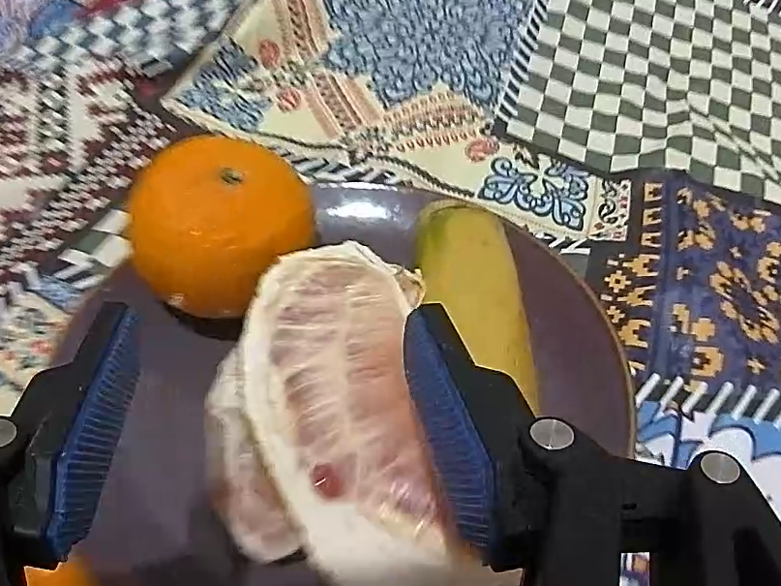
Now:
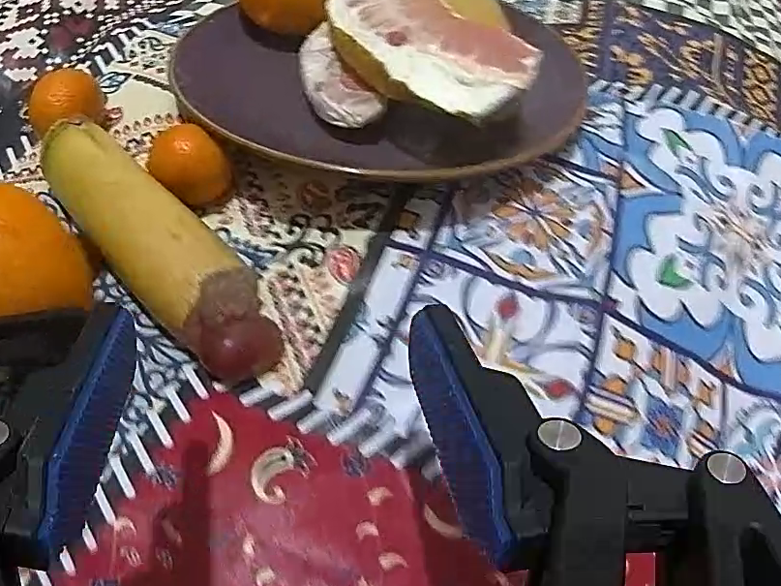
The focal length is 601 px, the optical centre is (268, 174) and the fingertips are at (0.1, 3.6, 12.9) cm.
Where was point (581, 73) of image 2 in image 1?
[627, 374]
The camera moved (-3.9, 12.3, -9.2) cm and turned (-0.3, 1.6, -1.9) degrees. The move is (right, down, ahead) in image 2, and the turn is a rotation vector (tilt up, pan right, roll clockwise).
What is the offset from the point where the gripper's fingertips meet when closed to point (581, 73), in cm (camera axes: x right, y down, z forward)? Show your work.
Same point in image 1: (627, 374)
Lens distortion: too large to triangulate
Depth ≈ 24.5 cm
Right of the camera ≈ 14.3 cm
Down from the camera ≈ -4.6 cm
Offset = (right, down, depth) - fingertips = (14.3, -4.6, 24.5) - (0.1, 3.6, 12.9) = (14.2, -8.2, 11.6) cm
If I closed now, would that point be between the fingertips? no
